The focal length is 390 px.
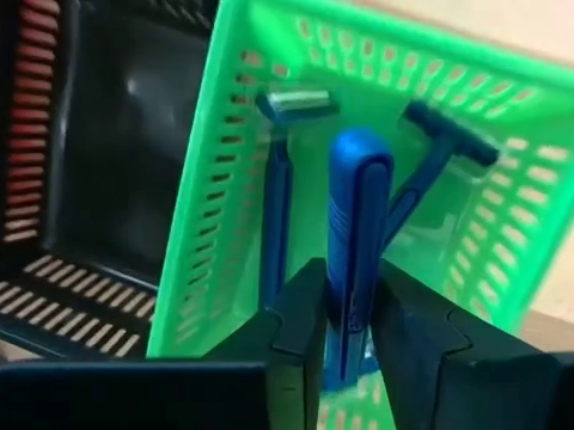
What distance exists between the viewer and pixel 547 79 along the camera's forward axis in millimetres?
95

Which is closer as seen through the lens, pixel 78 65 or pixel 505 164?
pixel 505 164

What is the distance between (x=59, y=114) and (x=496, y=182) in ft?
0.660

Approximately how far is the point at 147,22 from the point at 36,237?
124 millimetres

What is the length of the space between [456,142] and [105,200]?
6.63 inches

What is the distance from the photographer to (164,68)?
0.181 metres

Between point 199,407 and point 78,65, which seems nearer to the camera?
point 199,407

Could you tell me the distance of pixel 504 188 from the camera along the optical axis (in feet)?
0.445

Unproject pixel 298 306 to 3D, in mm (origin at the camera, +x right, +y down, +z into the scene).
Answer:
(2, 18, 76)

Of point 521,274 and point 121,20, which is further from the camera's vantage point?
point 121,20

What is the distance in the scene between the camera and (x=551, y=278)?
0.523 feet

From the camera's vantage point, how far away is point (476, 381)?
49 mm

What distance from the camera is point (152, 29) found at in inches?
6.99

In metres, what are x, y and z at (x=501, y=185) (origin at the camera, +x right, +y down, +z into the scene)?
(0.080, -0.011, 0.138)

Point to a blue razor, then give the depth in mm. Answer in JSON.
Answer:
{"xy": [348, 215], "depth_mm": 72}

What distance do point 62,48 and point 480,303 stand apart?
209mm

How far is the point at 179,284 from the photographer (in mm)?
144

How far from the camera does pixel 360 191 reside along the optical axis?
6.8cm
